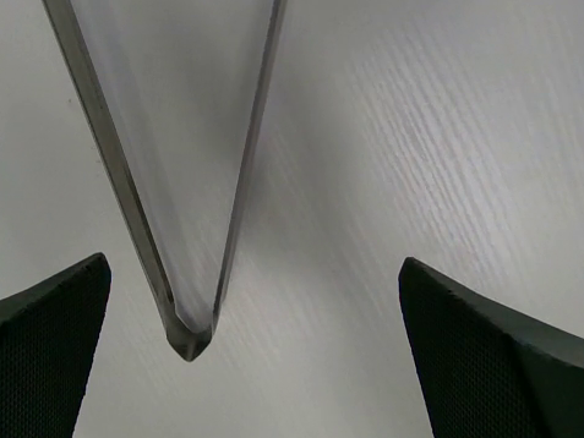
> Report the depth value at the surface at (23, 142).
Depth: 0.214 m.
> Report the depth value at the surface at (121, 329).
Depth: 0.239 m.
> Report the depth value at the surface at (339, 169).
Depth: 0.216 m.
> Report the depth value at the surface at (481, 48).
Depth: 0.201 m.
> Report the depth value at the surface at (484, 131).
Depth: 0.210 m.
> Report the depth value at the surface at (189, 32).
Depth: 0.200 m.
